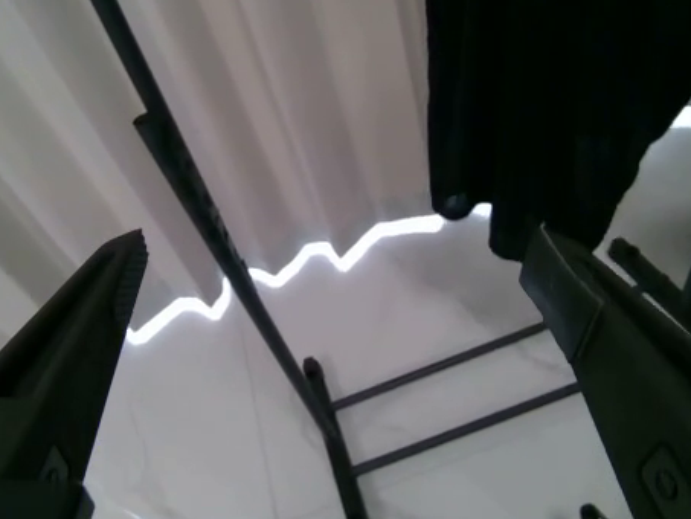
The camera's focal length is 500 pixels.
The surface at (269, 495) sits 0.914 m from the camera.
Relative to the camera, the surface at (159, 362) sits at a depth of 1.163 m.
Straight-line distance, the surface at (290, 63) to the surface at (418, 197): 0.499 m.
